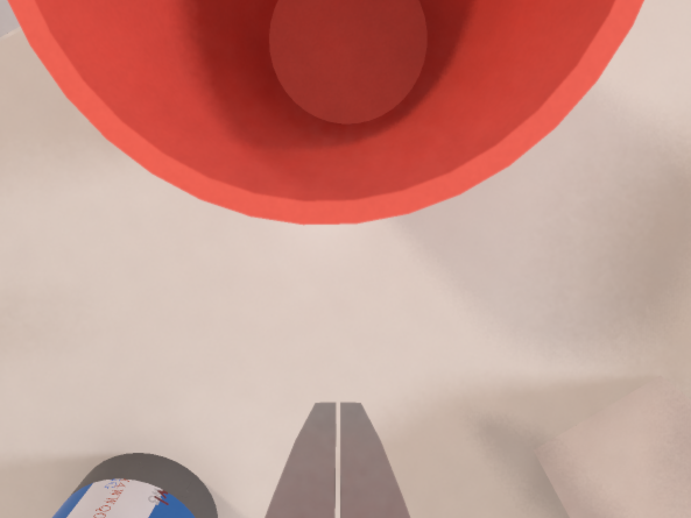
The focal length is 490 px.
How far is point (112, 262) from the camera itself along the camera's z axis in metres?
0.17

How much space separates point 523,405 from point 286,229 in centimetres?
10.7

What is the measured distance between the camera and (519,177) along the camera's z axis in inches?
6.24

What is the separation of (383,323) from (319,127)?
0.07 meters

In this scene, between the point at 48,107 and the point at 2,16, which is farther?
the point at 2,16

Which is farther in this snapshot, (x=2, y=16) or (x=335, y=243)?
(x=2, y=16)

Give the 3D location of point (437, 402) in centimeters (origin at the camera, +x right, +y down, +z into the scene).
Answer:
(3.4, 5.3, 17.9)

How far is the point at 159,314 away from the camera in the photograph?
0.17 m

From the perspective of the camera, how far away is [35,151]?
0.532 feet

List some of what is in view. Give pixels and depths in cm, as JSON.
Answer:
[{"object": "cup", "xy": [319, 69], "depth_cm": 14.9}]

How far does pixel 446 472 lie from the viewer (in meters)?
0.19

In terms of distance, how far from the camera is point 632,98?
0.15 m

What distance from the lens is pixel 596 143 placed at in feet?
0.51

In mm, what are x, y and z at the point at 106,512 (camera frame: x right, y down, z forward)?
(-78, 83, 159)

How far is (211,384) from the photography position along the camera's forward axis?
0.594 ft

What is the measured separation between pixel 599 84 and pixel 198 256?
141 mm

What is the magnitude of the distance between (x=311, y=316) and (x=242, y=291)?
0.03 metres

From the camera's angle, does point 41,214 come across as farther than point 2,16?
No
